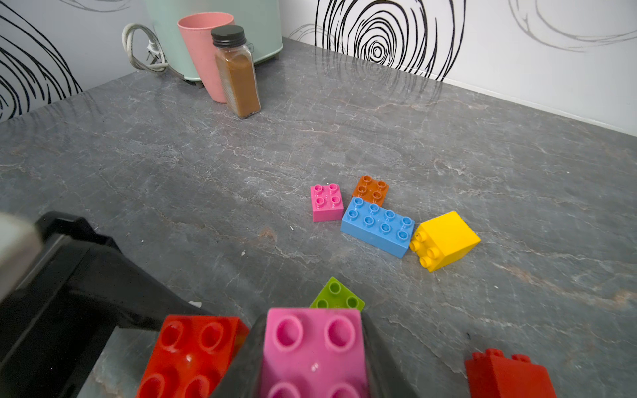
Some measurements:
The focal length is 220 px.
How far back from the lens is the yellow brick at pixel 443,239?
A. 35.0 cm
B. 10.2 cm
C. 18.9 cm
C
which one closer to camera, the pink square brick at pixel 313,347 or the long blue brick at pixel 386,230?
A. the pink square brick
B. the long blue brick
A
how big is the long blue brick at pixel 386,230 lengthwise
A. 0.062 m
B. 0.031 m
A
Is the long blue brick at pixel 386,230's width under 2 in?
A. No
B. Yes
B
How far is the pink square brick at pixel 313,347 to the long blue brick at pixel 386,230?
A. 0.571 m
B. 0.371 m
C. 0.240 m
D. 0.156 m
D
